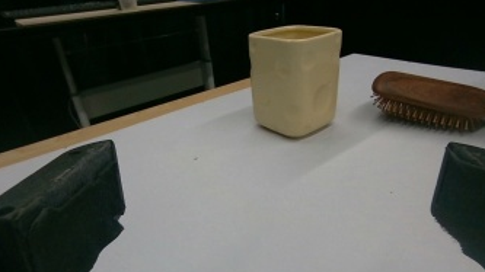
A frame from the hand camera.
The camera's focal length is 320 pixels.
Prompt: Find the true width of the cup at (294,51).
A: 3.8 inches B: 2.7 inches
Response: A

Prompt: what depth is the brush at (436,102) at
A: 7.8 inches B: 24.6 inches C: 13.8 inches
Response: C

